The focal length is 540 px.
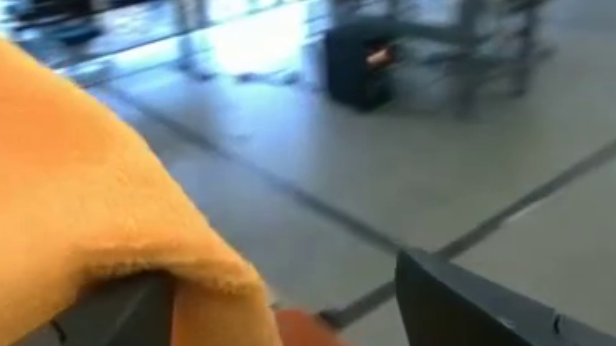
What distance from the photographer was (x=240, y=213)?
2775 millimetres

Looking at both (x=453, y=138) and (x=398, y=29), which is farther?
(x=398, y=29)

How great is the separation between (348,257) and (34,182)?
2338 millimetres

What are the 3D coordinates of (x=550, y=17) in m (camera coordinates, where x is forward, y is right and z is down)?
(5.344, 2.239, -1.453)

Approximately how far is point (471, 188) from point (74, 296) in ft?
9.457

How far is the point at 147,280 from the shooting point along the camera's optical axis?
84 mm

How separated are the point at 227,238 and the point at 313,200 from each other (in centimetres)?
52.3

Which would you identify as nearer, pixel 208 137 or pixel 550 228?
pixel 550 228

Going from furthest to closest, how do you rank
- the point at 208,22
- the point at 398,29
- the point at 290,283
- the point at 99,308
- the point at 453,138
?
the point at 208,22 → the point at 398,29 → the point at 453,138 → the point at 290,283 → the point at 99,308

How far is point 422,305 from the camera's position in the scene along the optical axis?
0.323 ft

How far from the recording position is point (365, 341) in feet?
6.354

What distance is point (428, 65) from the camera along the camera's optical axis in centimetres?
403.1

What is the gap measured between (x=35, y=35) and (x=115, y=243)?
4.898 metres

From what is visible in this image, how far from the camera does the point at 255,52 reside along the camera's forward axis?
16.465 ft

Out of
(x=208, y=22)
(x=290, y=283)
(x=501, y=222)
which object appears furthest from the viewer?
(x=208, y=22)

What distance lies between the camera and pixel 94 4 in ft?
14.302

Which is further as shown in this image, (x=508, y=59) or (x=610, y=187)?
(x=508, y=59)

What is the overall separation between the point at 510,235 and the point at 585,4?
3760mm

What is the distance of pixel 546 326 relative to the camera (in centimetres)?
7.7

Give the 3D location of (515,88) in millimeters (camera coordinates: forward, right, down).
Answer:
(3962, 1426, -585)

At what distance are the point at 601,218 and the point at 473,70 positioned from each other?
1.414m

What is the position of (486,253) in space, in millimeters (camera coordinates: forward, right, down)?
(2356, 738, 338)

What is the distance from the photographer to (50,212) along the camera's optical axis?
84 millimetres
